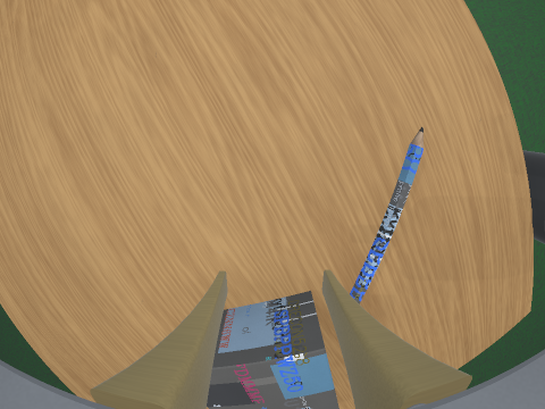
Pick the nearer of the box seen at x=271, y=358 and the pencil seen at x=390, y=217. The box
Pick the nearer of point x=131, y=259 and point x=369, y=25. Point x=369, y=25
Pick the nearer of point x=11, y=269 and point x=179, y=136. Point x=179, y=136
